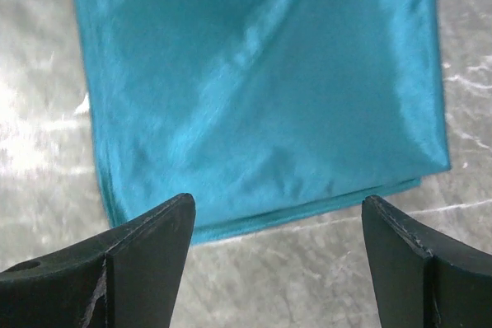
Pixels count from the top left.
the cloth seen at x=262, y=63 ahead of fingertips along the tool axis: 5.0 inches
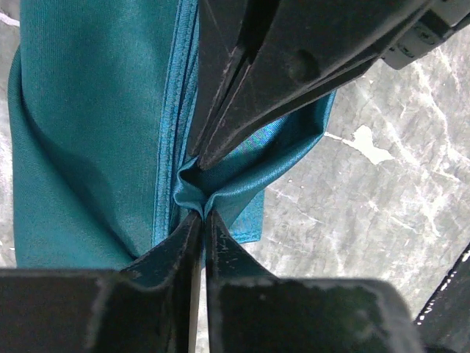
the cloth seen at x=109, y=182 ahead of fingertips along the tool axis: 0.6 inches
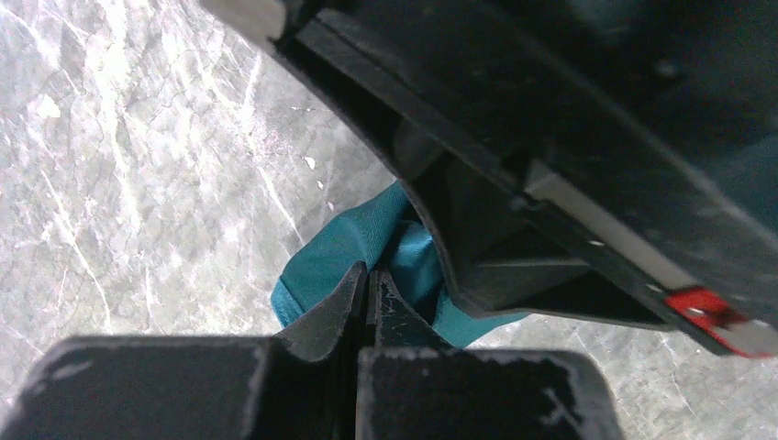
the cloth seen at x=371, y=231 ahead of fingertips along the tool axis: 0.2 inches
